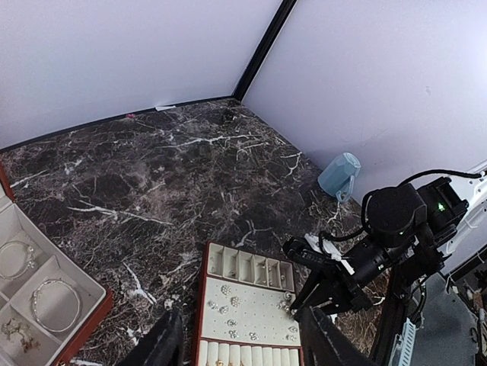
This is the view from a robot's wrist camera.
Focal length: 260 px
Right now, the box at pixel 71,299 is 27.2 cm from the gripper tips.
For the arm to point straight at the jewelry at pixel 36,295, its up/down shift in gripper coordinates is 12.7 cm down.
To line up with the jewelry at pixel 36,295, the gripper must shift left.
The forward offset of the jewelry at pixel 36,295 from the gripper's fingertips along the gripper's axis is 9.0 cm.
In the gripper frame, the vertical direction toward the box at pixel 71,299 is down.
